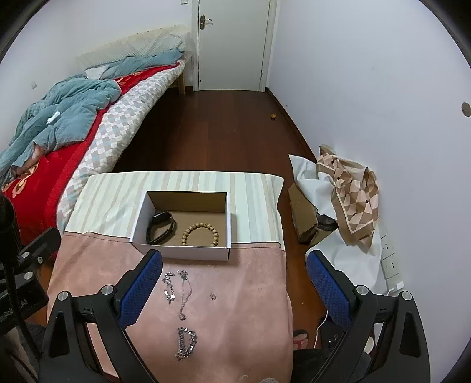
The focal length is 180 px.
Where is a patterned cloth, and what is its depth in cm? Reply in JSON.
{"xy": [121, 121], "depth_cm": 64.5}
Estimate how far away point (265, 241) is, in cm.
37.9
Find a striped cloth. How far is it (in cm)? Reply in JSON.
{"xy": [107, 206], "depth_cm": 40.0}
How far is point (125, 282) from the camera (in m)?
0.07
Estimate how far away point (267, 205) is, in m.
0.44
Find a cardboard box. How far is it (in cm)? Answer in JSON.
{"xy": [188, 208], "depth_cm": 40.0}
